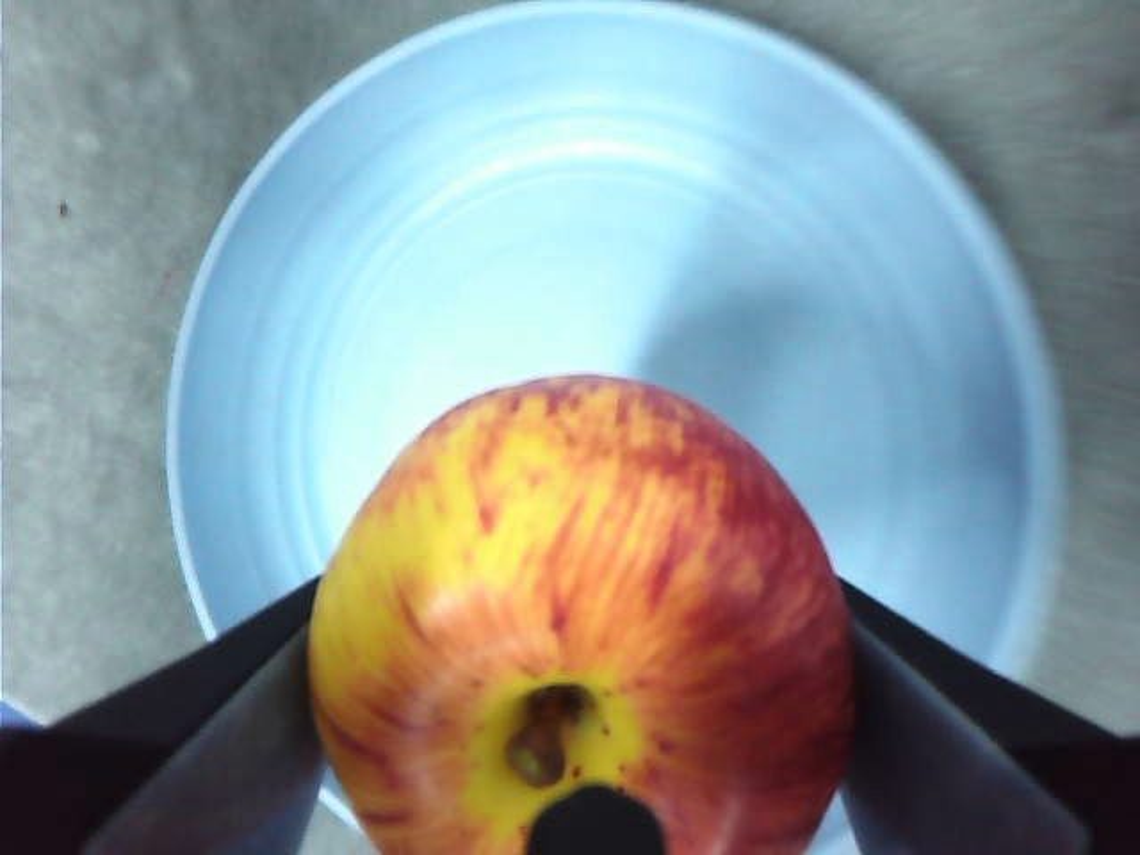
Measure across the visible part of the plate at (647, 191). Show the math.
Physical size ≈ 19.7 cm
Edge pixels: (189, 308), (1040, 348)
Size in the image = √((1040 - 189)² + (348 - 308)²) = 852 px
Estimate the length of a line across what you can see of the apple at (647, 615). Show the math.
Physical size ≈ 6.4 cm
Edge pixels: (314, 615), (846, 615)
Size in the image = 846 - 314 = 532 px
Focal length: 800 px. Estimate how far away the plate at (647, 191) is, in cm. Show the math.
Distance from the camera = focal length · physical size / size in the image = 800 · 19.7 / 852 = 18.5 cm
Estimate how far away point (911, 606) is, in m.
0.168
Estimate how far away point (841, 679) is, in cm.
9.6
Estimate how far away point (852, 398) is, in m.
0.177
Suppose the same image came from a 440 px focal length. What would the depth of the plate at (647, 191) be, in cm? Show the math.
Distance from the camera = focal length · physical size / size in the image = 440 · 19.7 / 852 = 10.2 cm
